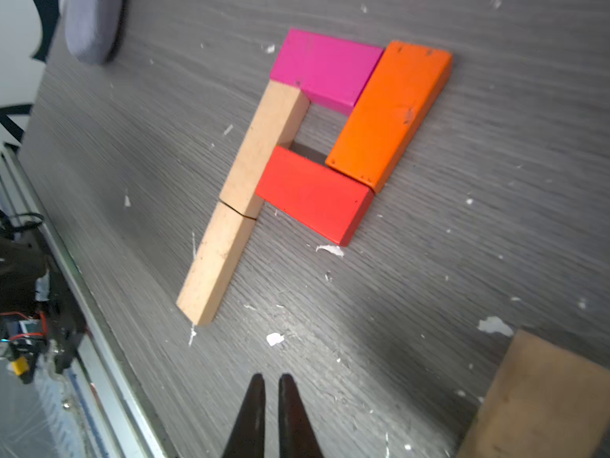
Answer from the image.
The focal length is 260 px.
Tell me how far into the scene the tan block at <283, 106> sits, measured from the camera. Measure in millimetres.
about 153mm

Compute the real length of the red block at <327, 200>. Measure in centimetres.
about 6.2cm

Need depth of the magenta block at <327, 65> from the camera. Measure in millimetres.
about 140mm

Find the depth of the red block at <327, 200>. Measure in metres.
about 0.134m

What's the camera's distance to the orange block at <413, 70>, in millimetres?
about 118mm

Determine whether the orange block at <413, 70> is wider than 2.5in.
no

